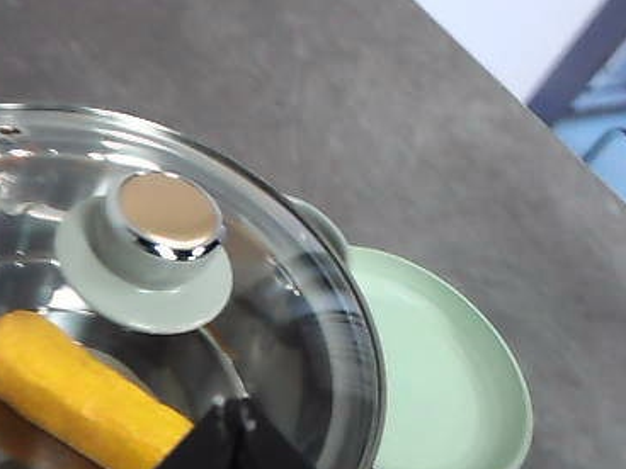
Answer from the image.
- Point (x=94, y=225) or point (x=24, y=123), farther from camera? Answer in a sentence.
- It's point (x=24, y=123).
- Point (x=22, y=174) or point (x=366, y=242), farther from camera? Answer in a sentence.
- It's point (x=366, y=242).
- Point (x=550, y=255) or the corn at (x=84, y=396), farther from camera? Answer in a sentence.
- It's point (x=550, y=255).
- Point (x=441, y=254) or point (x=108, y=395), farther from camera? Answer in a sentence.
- It's point (x=441, y=254).
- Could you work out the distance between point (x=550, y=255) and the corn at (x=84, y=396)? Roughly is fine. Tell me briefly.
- Straight line: 55 centimetres.
